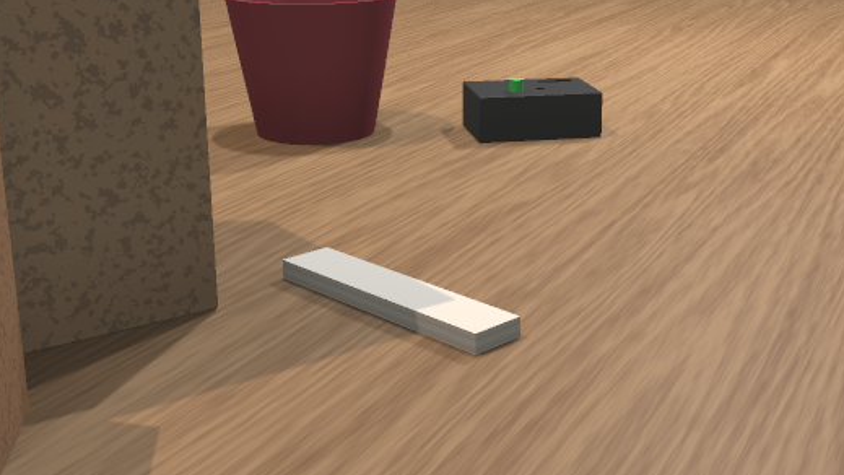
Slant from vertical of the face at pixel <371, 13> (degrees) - 10 deg
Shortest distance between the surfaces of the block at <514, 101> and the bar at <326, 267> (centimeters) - 18.2 cm
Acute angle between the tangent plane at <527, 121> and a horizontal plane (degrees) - 90 deg
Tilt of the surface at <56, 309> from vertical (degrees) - 0 deg
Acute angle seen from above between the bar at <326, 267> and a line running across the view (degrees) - 47 deg
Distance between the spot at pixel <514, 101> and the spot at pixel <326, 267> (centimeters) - 21.0 cm
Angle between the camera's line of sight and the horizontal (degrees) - 18 deg
